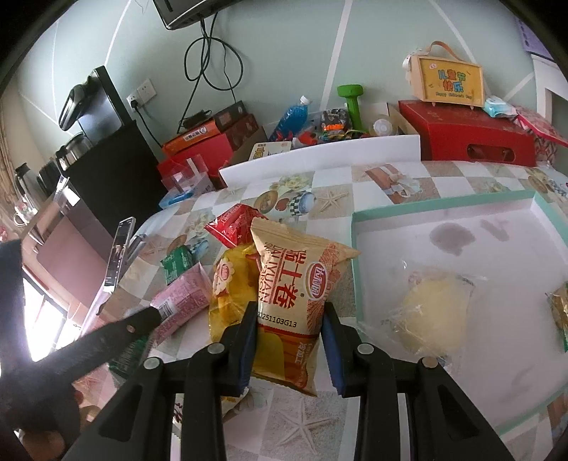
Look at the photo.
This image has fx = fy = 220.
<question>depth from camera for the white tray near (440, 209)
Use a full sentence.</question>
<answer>The camera is separated from the white tray near (440, 209) by 20.1 centimeters.</answer>
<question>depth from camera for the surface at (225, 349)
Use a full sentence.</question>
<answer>The camera is separated from the surface at (225, 349) by 7.8 centimeters.</answer>
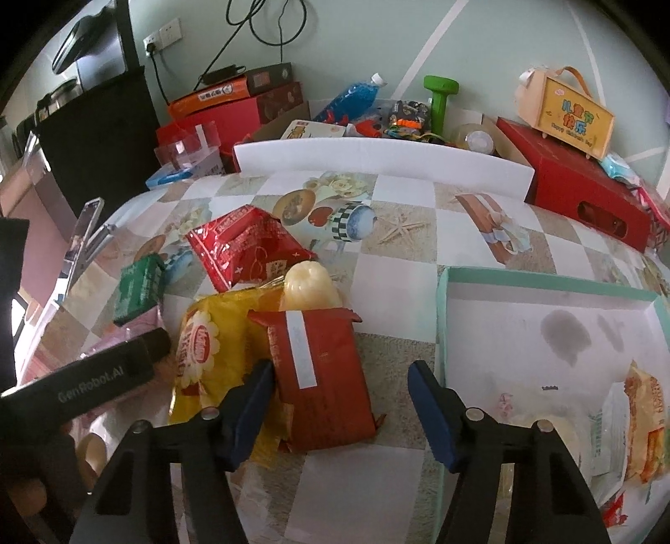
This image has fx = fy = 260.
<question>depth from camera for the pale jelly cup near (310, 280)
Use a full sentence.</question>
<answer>The camera is separated from the pale jelly cup near (310, 280) by 14.4 centimeters.</answer>
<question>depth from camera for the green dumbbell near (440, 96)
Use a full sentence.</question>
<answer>The camera is separated from the green dumbbell near (440, 96) by 37.2 centimeters.</answer>
